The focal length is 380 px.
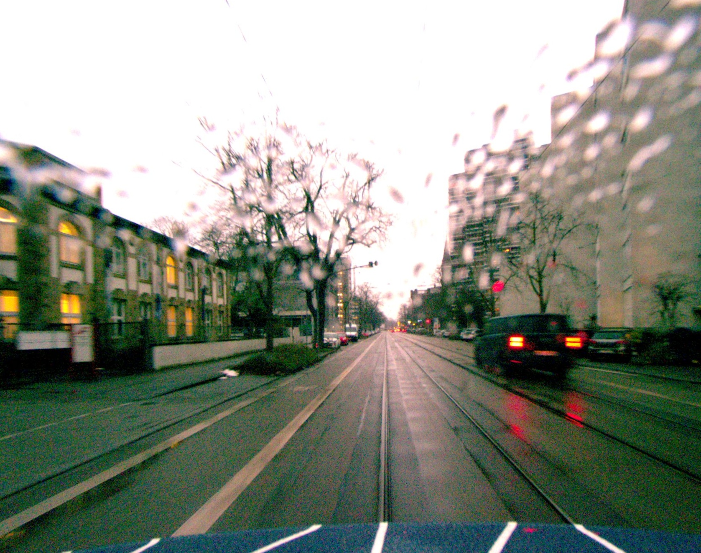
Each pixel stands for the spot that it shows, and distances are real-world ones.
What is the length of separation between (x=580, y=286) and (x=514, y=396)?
34.6 m

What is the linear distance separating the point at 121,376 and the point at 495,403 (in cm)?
1309

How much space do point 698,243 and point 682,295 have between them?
342 centimetres

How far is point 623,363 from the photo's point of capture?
15.4m

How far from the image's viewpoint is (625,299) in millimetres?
28930

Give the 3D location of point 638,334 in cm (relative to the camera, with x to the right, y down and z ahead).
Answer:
(1781, 354, 2159)

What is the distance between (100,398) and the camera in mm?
10084

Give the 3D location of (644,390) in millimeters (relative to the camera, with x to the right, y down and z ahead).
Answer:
(7744, 2969, 8950)

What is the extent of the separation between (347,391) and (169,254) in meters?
22.2

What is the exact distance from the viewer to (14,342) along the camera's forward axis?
1417 centimetres

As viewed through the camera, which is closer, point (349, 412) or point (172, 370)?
point (349, 412)

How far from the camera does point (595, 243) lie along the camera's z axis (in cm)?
3702

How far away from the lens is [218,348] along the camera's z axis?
67.0ft

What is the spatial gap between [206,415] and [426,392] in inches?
207

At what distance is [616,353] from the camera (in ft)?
48.6

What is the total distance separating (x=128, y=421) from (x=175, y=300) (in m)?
21.7

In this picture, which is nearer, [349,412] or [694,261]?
[349,412]

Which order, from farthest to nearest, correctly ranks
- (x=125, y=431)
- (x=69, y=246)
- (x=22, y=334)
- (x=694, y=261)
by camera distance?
(x=694, y=261)
(x=69, y=246)
(x=22, y=334)
(x=125, y=431)

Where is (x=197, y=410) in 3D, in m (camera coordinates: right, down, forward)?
(-3.49, 3.14, 8.79)

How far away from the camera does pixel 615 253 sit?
2982cm

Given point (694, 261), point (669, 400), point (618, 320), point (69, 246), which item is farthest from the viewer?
point (618, 320)

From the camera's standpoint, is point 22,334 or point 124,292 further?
point 124,292

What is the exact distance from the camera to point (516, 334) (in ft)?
33.1
